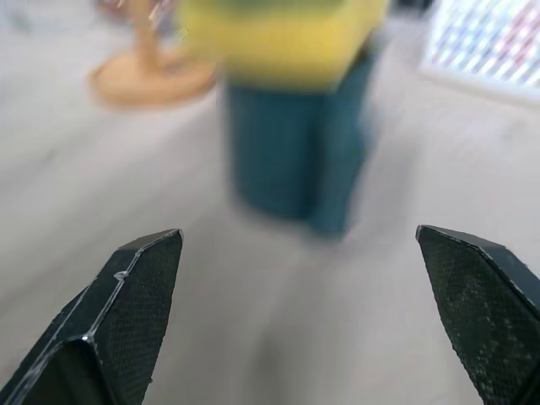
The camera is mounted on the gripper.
From the viewpoint of this photo, point (519, 63) is 31.4 cm away.
Of the two, point (491, 348) and point (429, 85), the one nearest the camera is point (491, 348).
Point (239, 351) has a depth from the camera of 12.7 cm.
The distance between the lens and point (155, 265) is 8.1 cm.
